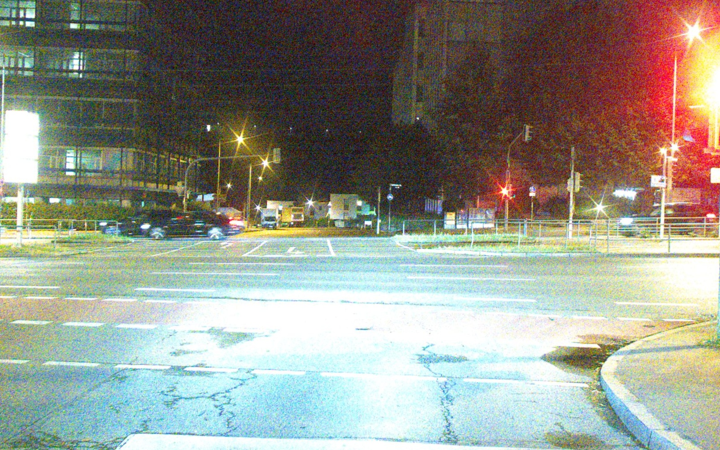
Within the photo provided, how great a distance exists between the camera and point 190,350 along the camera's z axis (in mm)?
7890

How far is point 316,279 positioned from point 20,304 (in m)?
6.50

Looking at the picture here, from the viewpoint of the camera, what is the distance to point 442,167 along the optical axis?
5934 cm

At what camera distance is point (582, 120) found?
52207 millimetres

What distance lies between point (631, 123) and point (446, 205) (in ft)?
56.9

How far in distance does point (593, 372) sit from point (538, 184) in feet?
171

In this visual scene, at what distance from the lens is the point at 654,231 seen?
35576 mm

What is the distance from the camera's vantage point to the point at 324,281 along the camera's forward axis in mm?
15777

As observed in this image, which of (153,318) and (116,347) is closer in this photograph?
(116,347)

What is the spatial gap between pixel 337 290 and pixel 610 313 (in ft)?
16.6

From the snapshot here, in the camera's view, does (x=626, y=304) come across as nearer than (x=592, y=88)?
Yes

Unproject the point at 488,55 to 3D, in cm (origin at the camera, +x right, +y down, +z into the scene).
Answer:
(965, -1208, 5357)

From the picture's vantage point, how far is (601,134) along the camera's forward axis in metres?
50.8

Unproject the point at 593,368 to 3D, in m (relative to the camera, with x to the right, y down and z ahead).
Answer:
(2.44, 1.43, 7.54)

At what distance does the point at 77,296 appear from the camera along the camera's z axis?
1243 cm

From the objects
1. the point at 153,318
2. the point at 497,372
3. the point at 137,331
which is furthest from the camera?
the point at 153,318

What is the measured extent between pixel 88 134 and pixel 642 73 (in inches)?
1695

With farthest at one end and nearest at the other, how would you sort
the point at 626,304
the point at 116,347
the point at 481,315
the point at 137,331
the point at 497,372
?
the point at 626,304, the point at 481,315, the point at 137,331, the point at 116,347, the point at 497,372

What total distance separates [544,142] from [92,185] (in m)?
36.2

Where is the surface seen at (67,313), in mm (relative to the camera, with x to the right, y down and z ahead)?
(-4216, 1207, 10505)

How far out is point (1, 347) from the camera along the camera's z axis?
25.9 ft

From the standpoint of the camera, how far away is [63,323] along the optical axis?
9392 mm

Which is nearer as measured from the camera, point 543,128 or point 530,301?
point 530,301
